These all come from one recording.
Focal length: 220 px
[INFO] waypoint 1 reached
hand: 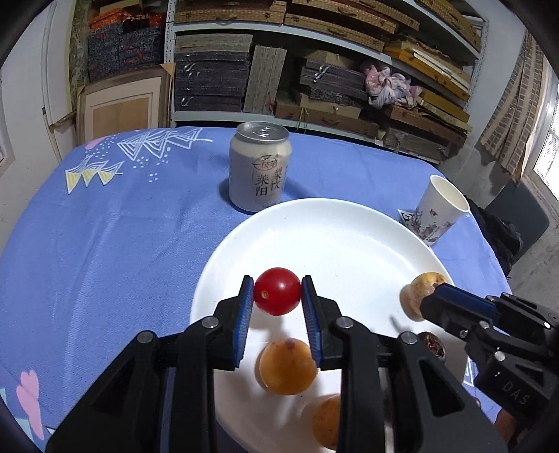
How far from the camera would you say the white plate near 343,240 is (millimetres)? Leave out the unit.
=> 219
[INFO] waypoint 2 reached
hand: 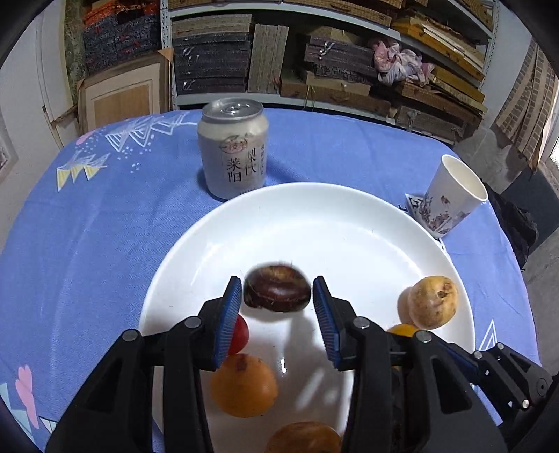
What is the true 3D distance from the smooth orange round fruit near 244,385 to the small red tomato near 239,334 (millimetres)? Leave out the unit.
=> 31
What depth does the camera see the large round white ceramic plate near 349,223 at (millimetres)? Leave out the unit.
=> 187
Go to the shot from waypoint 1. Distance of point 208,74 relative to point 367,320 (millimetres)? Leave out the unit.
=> 1191
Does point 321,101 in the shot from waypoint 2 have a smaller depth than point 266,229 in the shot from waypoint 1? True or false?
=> False
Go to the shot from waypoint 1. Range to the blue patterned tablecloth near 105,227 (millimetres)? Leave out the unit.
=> 192
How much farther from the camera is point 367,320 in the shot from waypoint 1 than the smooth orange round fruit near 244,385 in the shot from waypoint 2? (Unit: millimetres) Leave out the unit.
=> 78
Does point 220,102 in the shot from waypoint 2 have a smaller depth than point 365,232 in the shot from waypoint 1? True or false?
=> True
